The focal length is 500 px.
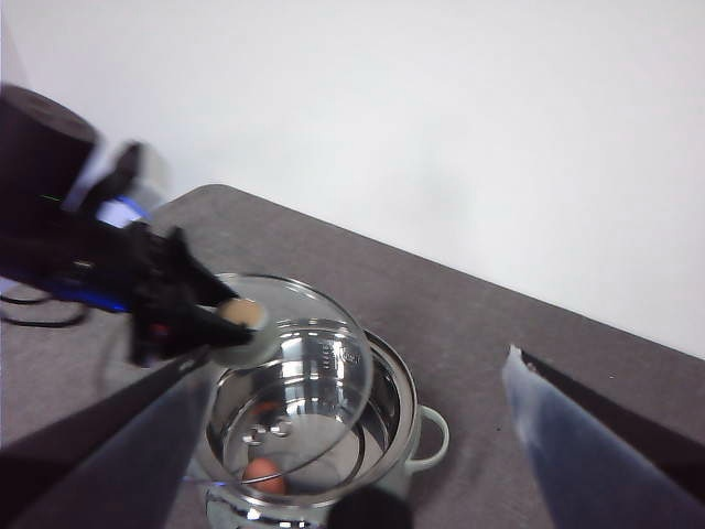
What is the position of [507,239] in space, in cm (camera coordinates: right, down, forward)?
(24.5, -3.9, 83.4)

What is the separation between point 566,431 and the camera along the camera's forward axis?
0.101 metres

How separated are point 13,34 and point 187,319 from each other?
1239 mm

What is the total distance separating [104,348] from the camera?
0.741 metres

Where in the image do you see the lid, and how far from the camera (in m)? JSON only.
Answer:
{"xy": [297, 364], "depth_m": 0.609}

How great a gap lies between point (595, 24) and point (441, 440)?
0.550m

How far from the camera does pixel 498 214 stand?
0.819 metres

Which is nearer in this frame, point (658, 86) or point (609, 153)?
point (658, 86)

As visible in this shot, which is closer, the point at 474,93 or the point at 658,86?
the point at 658,86

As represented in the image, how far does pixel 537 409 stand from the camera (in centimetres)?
11.2

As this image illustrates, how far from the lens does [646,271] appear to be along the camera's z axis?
740mm

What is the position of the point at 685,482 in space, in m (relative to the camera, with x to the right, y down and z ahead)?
(0.046, 0.031, 0.071)

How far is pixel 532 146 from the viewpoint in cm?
72.8

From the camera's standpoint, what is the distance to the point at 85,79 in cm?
115.9

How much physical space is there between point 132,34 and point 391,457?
3.191ft

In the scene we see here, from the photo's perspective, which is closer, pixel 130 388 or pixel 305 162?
pixel 130 388

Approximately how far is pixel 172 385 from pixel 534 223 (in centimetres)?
76.4

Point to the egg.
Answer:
[264,474]

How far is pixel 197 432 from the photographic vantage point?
0.118 metres
